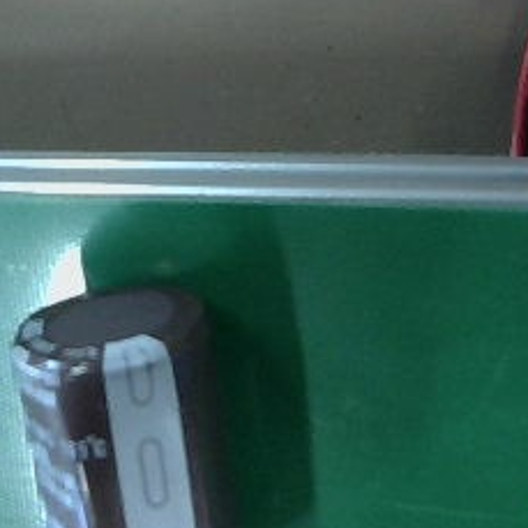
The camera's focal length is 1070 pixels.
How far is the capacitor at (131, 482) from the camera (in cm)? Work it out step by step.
Actual span: about 2.9 cm
Edge pixels: (39, 497), (224, 469)
Span in pixels = sqrt((224 - 39)^2 + (497 - 469)^2) = 187 px
Distance from the camera = focal length * actual span / span in pixels = 1070 * 2.9 / 187 = 16.6 cm
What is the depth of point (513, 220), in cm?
15.3
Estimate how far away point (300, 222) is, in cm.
16.4
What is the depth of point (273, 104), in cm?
23.0
